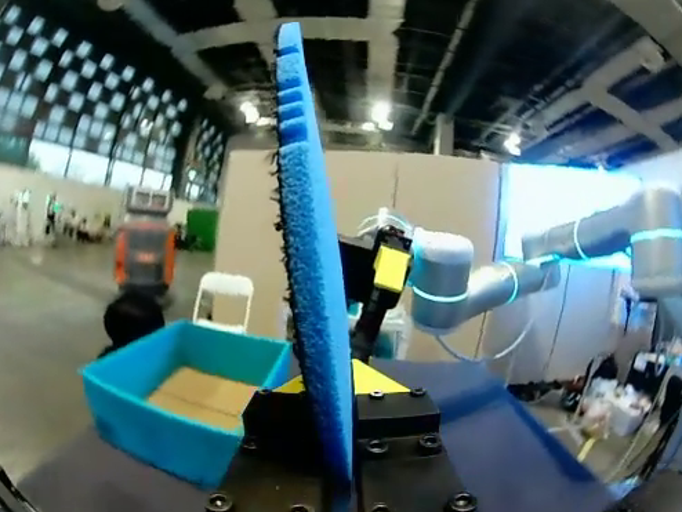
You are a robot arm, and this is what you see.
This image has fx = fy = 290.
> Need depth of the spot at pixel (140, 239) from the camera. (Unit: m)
2.900
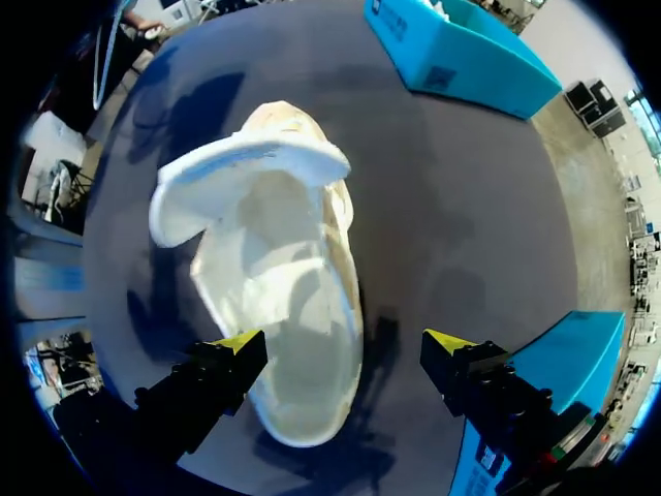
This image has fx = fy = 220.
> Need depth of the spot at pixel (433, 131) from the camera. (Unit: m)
0.243
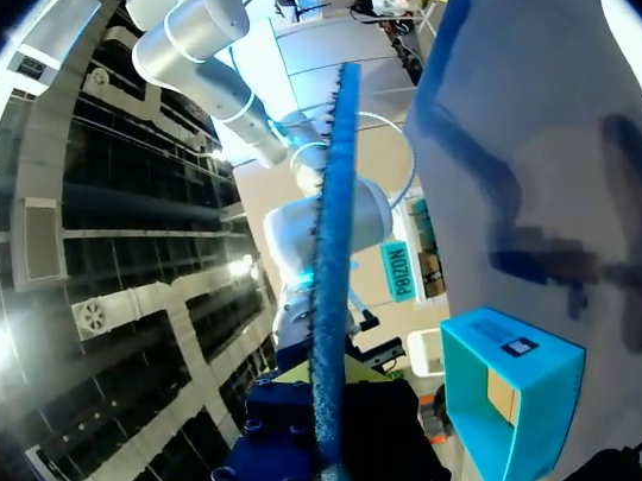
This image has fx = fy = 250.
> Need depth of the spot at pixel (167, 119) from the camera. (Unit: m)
4.540
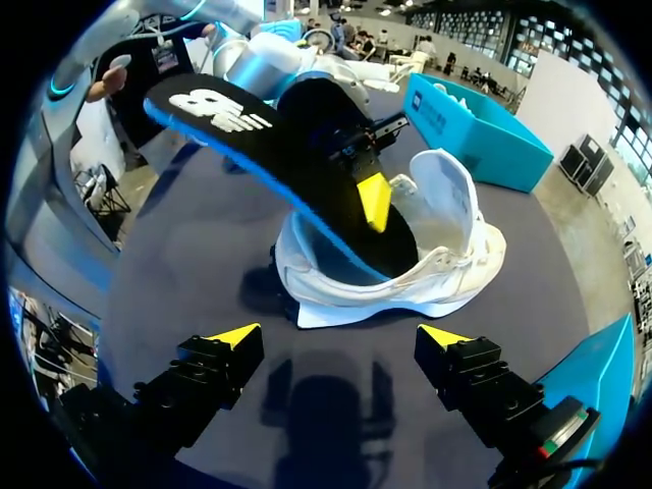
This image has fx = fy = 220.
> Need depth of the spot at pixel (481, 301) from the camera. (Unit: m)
0.241
